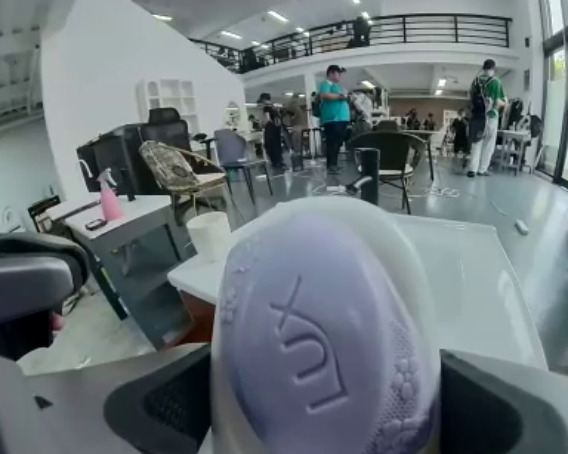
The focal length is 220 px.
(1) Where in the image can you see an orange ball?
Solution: Not found
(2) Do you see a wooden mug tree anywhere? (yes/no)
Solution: No
(3) What's the range from the camera to the purple soap bar at pixel (321, 360)?
Solution: 5.4 cm
(4) How far from the camera would you say the spot at (127, 287) is?
Solution: 92.4 cm
